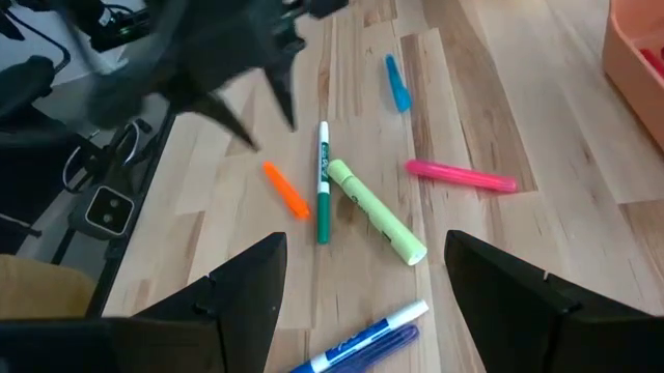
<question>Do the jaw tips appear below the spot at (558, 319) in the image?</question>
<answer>no</answer>
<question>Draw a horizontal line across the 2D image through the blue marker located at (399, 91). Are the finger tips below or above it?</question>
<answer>below</answer>
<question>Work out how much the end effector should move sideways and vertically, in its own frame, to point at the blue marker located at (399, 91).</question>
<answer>right: 5.2 centimetres / up: 2.6 centimetres</answer>
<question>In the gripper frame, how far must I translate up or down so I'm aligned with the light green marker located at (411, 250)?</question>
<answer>down: 7.5 centimetres</answer>
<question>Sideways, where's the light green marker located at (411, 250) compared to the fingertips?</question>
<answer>right: 4.3 centimetres</answer>
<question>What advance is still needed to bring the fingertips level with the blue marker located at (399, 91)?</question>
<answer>26.2 centimetres</answer>
